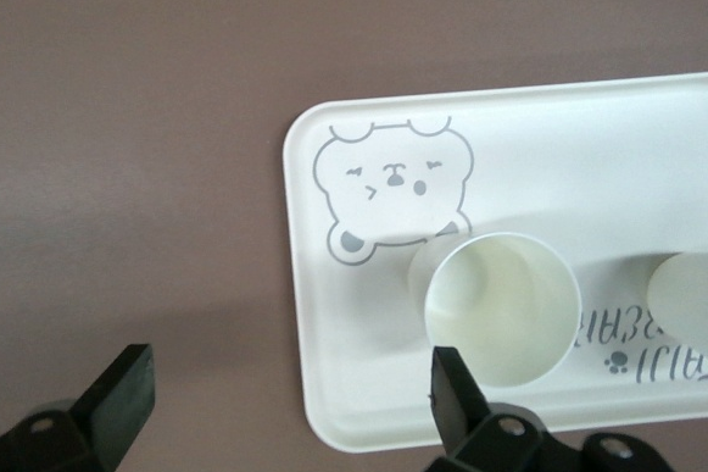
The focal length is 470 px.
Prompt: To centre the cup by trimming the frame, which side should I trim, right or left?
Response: left

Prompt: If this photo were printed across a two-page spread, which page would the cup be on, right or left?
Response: right

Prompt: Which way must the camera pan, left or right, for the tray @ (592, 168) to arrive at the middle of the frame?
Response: right

